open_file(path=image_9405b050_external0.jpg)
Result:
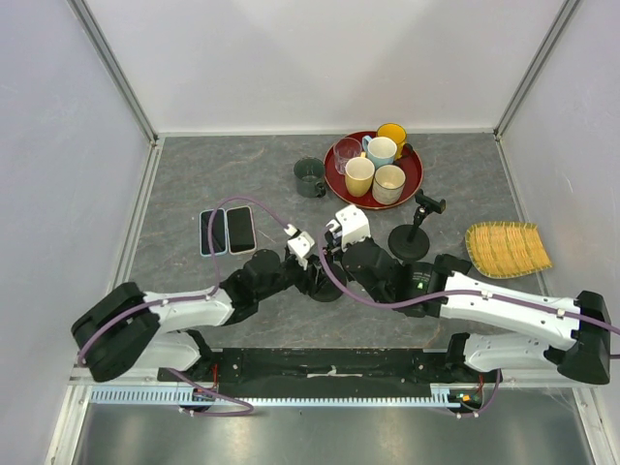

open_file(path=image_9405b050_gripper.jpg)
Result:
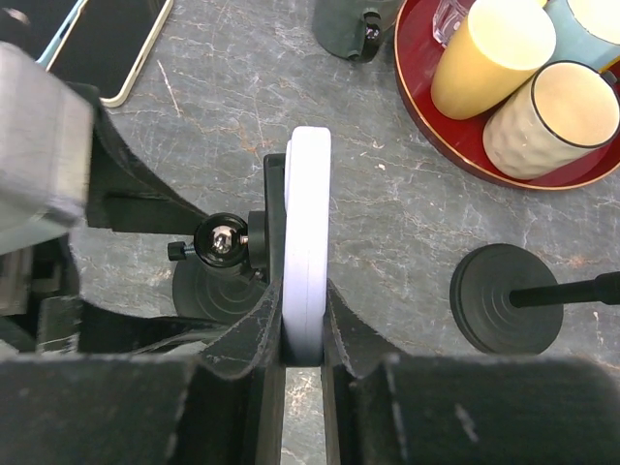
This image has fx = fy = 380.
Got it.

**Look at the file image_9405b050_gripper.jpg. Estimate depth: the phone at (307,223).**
4.6 inches

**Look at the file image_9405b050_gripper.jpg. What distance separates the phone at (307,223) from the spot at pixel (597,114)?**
14.5 inches

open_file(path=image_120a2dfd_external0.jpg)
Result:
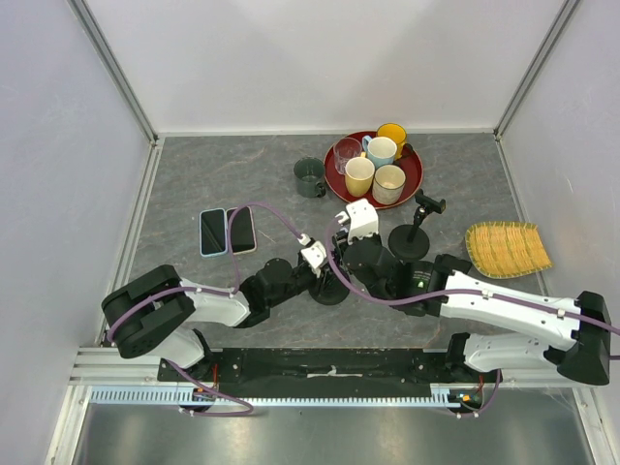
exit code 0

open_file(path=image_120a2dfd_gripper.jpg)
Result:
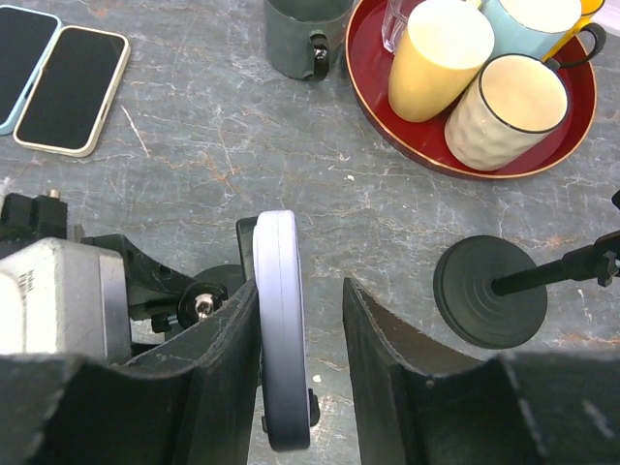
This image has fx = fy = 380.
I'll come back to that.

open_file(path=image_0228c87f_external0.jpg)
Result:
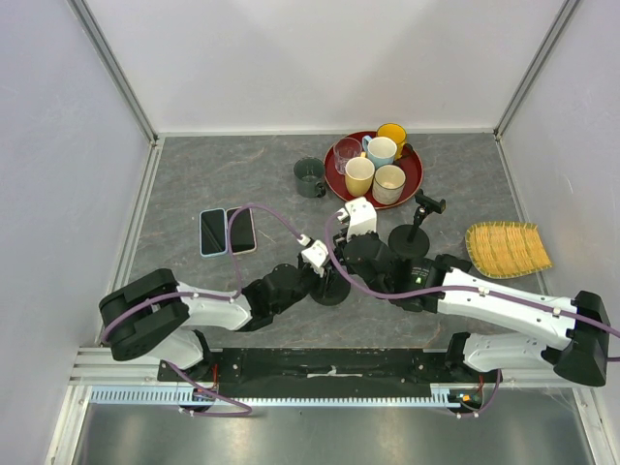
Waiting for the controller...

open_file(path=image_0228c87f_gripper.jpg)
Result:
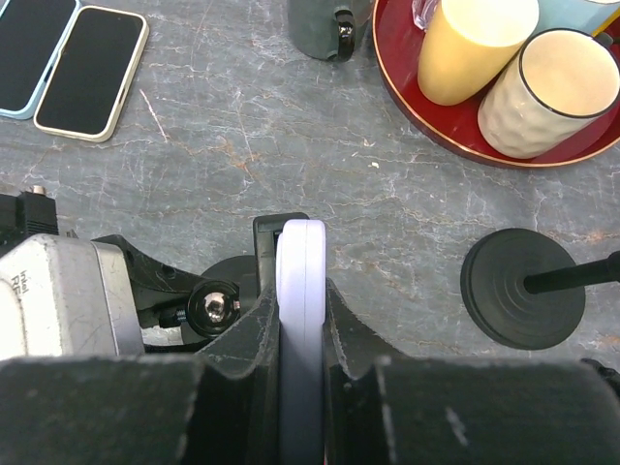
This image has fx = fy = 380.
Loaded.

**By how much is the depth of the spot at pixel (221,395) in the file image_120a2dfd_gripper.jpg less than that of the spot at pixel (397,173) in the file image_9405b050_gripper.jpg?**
12.4 inches

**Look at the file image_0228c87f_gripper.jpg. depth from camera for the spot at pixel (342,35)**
13.0 inches

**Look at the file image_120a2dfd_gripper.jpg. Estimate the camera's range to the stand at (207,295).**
8.5 inches

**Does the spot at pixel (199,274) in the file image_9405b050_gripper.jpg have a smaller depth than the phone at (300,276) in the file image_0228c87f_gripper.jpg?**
no

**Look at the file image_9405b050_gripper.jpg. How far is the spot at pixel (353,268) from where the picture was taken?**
14.2 inches

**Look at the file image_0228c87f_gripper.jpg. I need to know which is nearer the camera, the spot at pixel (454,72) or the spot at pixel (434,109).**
the spot at pixel (454,72)

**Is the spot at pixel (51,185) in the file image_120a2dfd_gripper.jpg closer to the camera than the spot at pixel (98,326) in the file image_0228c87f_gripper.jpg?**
no

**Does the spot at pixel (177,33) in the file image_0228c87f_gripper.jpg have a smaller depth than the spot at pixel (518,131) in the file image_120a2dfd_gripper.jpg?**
no

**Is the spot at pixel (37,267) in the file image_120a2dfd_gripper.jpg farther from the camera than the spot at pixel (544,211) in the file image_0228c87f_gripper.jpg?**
no

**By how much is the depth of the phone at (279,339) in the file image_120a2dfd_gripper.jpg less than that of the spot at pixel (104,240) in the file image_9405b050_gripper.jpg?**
8.6 inches

